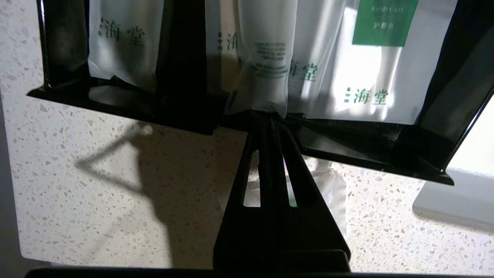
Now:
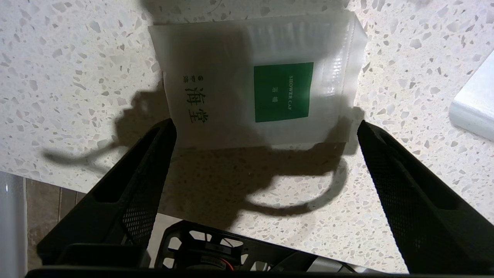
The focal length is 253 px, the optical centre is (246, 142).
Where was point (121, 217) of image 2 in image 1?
on the gripper
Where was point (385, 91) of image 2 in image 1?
[365, 205]
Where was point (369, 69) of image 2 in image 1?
[352, 194]
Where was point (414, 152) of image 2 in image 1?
[395, 236]
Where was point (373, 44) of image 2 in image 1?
[351, 182]
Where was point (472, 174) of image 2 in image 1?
[442, 246]
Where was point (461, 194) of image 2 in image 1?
[439, 259]
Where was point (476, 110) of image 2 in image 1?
[430, 208]
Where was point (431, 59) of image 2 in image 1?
[391, 185]
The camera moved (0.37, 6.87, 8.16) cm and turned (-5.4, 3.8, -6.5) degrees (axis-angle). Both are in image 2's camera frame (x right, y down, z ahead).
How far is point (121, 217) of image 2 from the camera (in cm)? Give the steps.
Same point in image 1: it moves with the camera, so can't triangulate
Depth by eye: about 7.9 cm
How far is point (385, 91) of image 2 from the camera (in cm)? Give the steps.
Same point in image 1: (365, 205)
Lens distortion: small
Without the rotation = (365, 205) rotated by (5.4, -3.8, 6.5) degrees = (337, 190)
Parallax in y = 190 - 91 = 99 px
Pixels from centre = 190 - 142 = 48 px
Depth = (focal length * move down - pixels from centre * move ahead) / parallax = (253 * 6.87 - 48 * 8.16) / 99 = (1738.11 - 391.68) / 99 = 1346.43 / 99 = 13.6 cm
